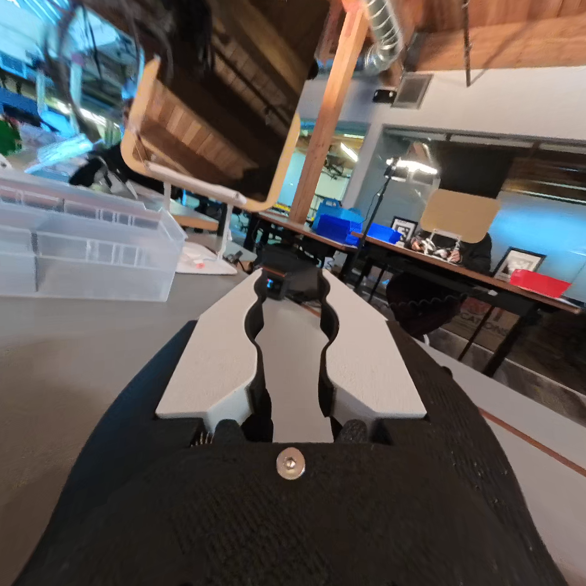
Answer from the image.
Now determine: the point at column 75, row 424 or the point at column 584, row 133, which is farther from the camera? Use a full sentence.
Of the point at column 75, row 424 and the point at column 584, row 133, the one farther from the camera is the point at column 584, row 133.
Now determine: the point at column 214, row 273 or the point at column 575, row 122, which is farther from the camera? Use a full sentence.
Of the point at column 214, row 273 and the point at column 575, row 122, the one farther from the camera is the point at column 575, row 122.
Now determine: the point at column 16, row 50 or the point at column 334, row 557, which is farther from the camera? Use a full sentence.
Of the point at column 16, row 50 and the point at column 334, row 557, the one farther from the camera is the point at column 16, row 50.
